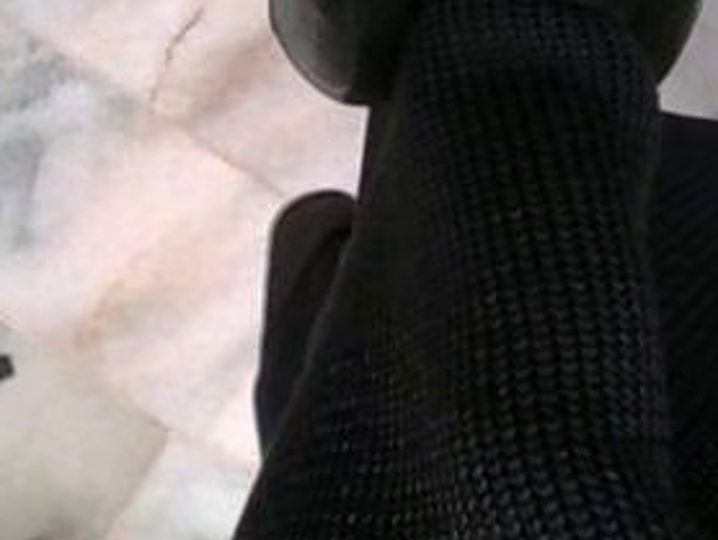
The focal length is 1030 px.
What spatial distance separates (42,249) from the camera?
3.016 feet

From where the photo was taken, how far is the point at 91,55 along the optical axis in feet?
2.770

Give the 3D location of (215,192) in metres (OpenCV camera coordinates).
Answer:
(-0.120, -0.066, 0.873)

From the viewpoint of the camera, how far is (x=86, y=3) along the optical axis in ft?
2.716

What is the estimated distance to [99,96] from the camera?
856mm

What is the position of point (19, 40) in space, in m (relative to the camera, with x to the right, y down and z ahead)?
(-0.280, -0.190, 0.849)

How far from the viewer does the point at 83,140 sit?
0.874m

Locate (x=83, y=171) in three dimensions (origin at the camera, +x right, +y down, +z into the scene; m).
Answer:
(-0.233, -0.084, 0.884)

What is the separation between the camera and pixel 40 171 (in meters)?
0.891

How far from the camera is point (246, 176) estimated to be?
86.4 centimetres

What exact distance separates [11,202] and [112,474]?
27.4cm

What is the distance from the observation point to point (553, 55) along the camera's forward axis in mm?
61

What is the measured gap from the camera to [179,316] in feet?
3.033
